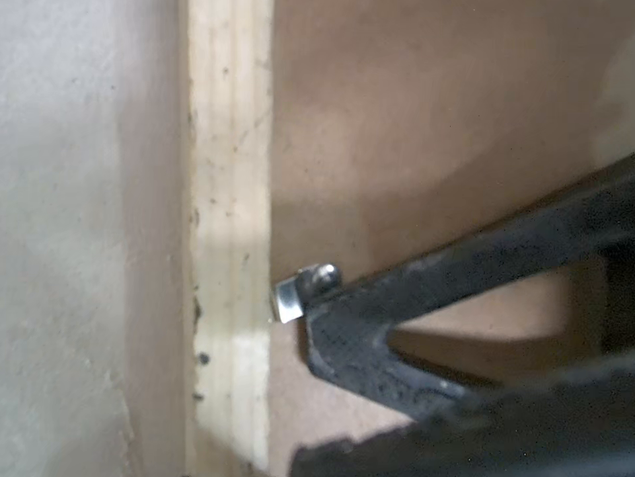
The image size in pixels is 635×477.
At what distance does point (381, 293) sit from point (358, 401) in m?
0.03

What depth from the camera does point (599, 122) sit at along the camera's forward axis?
0.407 feet

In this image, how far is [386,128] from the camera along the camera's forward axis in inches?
4.06

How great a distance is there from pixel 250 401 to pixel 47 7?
3.15 inches

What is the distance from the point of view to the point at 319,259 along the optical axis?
10.2 centimetres

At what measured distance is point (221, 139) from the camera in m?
0.07

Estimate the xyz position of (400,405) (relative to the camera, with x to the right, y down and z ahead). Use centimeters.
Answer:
(1.6, 3.2, 9.7)

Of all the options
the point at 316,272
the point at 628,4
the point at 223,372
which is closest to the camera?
the point at 223,372

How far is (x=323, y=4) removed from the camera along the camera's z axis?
94 mm

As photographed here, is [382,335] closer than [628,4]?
Yes

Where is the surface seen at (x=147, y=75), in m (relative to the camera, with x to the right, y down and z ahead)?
(-0.035, -0.031, 0.086)

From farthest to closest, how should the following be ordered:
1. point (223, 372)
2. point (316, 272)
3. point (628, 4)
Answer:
point (628, 4), point (316, 272), point (223, 372)

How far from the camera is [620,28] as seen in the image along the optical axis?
12.3cm

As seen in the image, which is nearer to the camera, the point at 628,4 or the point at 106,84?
the point at 106,84

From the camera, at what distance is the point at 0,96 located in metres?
0.08

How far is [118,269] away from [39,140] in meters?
0.03

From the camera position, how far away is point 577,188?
9.6 centimetres

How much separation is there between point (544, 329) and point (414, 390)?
0.05m

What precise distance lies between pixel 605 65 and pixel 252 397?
11.1 centimetres

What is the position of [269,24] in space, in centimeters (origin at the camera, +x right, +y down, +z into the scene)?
(-0.9, -3.3, 7.5)

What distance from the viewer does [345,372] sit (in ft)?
0.31

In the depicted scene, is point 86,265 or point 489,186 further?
point 489,186

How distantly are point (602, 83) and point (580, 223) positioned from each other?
49 mm
